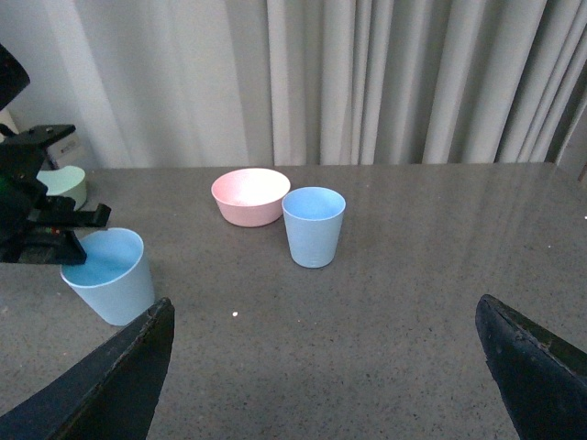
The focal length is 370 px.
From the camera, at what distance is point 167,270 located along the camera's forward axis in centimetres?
46.3

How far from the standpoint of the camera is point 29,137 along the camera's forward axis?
1.002 ft

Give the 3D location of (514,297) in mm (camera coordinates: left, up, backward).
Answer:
(-254, -84, -418)

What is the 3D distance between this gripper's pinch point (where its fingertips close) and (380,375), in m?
0.275

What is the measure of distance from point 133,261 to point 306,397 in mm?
234

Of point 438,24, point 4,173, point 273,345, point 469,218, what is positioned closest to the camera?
point 4,173

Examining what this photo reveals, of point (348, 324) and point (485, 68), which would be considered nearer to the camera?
point (348, 324)

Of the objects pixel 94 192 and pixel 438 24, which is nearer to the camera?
pixel 438 24

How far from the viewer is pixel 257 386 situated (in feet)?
1.085

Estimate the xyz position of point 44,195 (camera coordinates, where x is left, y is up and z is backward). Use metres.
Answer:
(0.211, 0.024, -0.306)

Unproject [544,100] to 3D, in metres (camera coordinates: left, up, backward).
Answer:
(-0.434, 0.215, -0.627)

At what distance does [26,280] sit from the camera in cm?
45.1

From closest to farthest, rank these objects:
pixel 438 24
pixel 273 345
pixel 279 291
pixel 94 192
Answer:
pixel 273 345
pixel 279 291
pixel 438 24
pixel 94 192

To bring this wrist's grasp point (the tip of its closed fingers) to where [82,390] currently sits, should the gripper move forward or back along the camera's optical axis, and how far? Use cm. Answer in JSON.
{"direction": "back", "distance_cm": 3.5}

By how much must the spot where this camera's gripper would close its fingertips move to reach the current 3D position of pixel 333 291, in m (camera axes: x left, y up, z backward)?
(-0.039, -0.057, -0.329)

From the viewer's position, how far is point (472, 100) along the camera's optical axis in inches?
26.20

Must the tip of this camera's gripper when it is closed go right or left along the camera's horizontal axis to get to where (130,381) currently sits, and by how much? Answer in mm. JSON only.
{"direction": "left", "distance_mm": 42}

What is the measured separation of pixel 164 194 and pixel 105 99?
20.9 cm

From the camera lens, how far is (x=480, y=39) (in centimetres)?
59.0

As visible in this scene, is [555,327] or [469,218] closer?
[555,327]

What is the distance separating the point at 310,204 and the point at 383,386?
23.4cm

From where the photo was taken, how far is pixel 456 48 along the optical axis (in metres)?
0.594

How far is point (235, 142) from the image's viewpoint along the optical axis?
701mm

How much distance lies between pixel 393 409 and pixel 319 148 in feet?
1.705

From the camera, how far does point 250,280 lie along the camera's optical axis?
44.6 cm

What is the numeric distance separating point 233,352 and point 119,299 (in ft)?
0.401

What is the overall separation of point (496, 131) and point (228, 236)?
1.734 ft
